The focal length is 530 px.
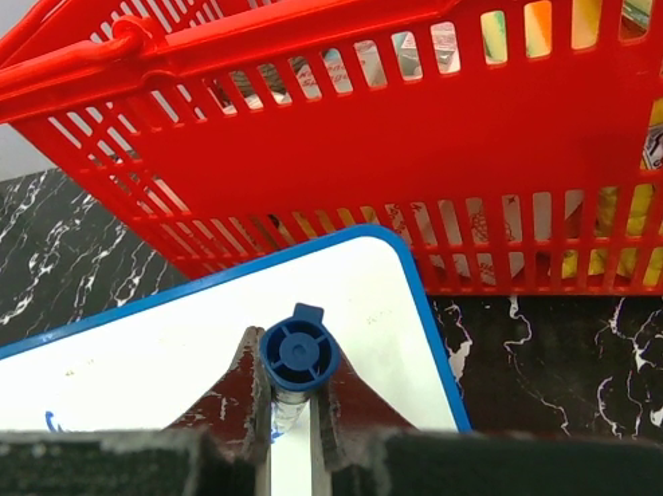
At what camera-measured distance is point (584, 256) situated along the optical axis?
0.298 metres

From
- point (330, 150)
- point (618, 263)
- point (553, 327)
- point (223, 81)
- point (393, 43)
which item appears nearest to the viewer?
point (393, 43)

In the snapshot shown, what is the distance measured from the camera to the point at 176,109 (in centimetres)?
26.8

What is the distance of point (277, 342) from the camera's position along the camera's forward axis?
10.7cm

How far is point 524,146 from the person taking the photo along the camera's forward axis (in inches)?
9.68

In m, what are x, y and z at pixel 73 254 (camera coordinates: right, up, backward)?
(-0.300, -0.007, -0.593)

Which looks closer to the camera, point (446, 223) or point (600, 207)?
point (600, 207)

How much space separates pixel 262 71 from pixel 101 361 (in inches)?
6.09

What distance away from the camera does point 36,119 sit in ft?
0.955

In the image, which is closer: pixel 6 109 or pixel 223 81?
pixel 223 81

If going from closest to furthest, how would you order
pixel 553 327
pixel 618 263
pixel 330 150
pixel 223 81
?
pixel 223 81 < pixel 330 150 < pixel 618 263 < pixel 553 327

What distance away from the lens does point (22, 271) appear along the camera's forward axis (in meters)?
0.605

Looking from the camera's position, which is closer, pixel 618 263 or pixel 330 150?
pixel 330 150

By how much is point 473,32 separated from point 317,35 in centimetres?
5.9

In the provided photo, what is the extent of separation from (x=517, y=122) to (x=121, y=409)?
8.70 inches

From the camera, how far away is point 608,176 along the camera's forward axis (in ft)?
0.819

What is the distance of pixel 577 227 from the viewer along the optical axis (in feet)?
0.939

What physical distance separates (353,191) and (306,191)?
28mm

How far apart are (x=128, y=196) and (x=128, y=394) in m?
0.157

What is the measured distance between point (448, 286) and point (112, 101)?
0.235 meters

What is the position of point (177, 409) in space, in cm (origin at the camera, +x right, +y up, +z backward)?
(-7.1, -7.5, -23.5)

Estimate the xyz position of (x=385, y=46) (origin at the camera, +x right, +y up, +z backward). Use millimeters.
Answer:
(21, 80, -215)

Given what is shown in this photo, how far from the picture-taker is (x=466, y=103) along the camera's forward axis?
9.15 inches
